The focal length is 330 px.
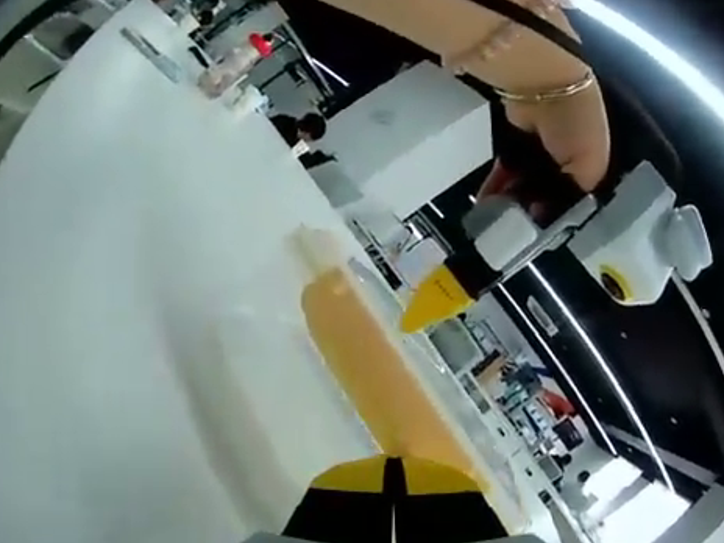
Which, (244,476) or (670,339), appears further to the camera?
(670,339)

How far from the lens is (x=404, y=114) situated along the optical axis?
3087 mm

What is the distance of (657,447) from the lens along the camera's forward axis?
9.485ft

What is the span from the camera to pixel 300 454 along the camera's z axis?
0.638 ft

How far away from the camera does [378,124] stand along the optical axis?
3.148 meters

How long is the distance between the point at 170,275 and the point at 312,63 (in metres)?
5.514

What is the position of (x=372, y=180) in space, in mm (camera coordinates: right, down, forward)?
(84, -863, 3028)

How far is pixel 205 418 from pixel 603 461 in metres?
6.171

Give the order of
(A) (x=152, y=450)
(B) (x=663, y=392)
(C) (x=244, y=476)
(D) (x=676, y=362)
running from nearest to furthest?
(A) (x=152, y=450) < (C) (x=244, y=476) < (D) (x=676, y=362) < (B) (x=663, y=392)

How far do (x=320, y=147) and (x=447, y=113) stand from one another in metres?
1.329

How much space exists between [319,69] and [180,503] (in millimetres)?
5464

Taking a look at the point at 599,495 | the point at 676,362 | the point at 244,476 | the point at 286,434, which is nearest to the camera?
the point at 244,476

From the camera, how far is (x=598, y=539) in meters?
2.658

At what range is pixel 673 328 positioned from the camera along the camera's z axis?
215.5 cm

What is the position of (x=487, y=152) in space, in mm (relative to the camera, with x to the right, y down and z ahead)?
(1475, -1495, 3623)

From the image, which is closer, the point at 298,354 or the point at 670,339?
the point at 298,354

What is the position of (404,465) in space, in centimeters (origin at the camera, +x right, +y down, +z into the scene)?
(1.3, 6.1, 9.0)

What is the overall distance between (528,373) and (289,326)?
5.207m

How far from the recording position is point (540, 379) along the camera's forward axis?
4425 millimetres

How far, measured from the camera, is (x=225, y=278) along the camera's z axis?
281mm

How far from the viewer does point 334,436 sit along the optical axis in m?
0.248

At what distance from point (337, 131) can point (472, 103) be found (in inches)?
55.36

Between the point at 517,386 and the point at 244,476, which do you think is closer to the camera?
the point at 244,476
